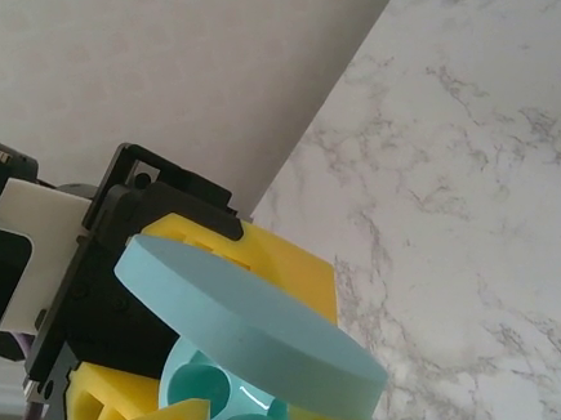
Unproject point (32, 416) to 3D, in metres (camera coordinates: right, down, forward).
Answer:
(-0.099, 0.083, 0.193)

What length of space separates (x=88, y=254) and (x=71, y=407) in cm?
4.7

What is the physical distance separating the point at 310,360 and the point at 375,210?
489mm

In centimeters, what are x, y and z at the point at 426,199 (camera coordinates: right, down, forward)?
(14.2, -1.0, 50.5)

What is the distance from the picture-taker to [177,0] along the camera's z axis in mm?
626

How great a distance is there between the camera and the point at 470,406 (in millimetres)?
396

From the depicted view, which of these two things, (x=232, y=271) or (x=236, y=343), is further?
(x=232, y=271)

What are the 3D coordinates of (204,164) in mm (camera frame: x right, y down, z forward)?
(-113, -67, 744)

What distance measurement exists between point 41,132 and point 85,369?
564 millimetres

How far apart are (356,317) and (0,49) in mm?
501

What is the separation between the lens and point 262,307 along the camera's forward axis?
3.37 inches

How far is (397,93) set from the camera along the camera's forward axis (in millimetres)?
594

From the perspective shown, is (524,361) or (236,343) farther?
(524,361)

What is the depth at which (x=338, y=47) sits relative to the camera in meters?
0.746

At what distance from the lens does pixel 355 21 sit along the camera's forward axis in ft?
2.423

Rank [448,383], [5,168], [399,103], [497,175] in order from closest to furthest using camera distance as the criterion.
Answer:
[5,168] < [448,383] < [497,175] < [399,103]

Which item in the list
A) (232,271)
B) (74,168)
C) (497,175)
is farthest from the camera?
(74,168)

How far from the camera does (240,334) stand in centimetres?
7.4

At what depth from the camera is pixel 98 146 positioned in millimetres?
666

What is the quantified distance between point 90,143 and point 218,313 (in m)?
0.641

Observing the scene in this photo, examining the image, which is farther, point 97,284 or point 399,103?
point 399,103

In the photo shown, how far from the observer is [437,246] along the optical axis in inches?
18.63

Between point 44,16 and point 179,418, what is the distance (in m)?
0.612
